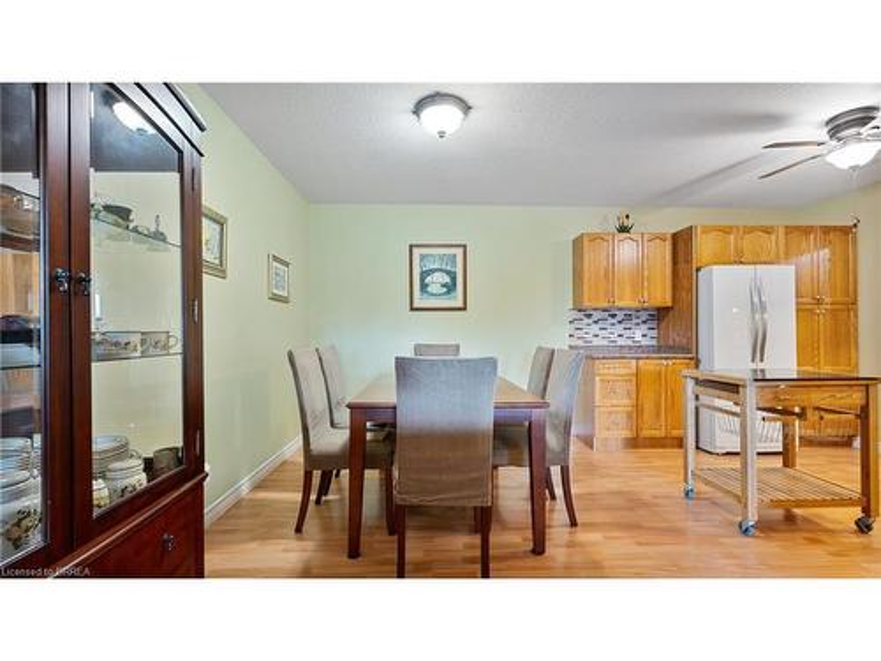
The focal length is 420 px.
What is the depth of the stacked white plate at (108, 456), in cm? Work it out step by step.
Edges: (101, 435), (101, 476)
Real size ~ 10.2 cm
Size in the image = 476 - 435 = 41 px
Depth = focal length * real size / size in the image = 420 * 10.2 / 41 = 104.5 cm
